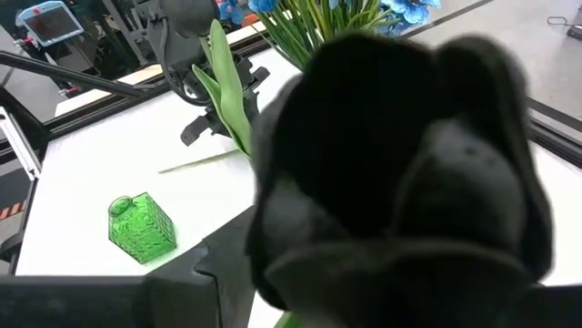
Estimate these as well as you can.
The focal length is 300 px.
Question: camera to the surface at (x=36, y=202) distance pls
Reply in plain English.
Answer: Along the camera's viewing axis, the surface at (x=36, y=202) is 51.2 cm out.

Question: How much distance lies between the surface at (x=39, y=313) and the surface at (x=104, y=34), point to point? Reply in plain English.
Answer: The distance of the surface at (x=39, y=313) from the surface at (x=104, y=34) is about 310.7 cm.

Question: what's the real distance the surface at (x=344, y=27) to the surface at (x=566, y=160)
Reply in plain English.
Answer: A straight line from the surface at (x=344, y=27) to the surface at (x=566, y=160) would be 33.6 cm long.

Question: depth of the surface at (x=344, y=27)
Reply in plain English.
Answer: From the viewpoint of this photo, the surface at (x=344, y=27) is 26.1 cm away.

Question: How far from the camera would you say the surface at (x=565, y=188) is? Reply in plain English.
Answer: The surface at (x=565, y=188) is at a depth of 34.3 cm.

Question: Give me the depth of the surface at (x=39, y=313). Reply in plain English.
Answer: The camera is separated from the surface at (x=39, y=313) by 3.5 cm.

